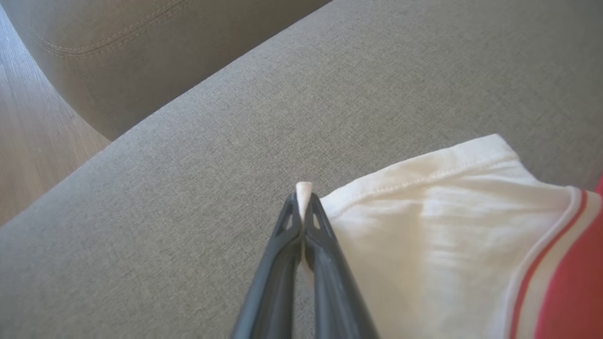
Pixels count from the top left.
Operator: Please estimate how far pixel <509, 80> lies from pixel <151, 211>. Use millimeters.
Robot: 247 millimeters
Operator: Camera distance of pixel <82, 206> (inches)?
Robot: 5.8 inches
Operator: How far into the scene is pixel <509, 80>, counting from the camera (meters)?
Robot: 0.151 meters
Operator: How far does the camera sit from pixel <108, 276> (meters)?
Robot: 0.123 meters
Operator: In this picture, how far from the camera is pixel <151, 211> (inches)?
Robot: 5.4 inches
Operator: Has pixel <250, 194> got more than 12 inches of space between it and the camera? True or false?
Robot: False
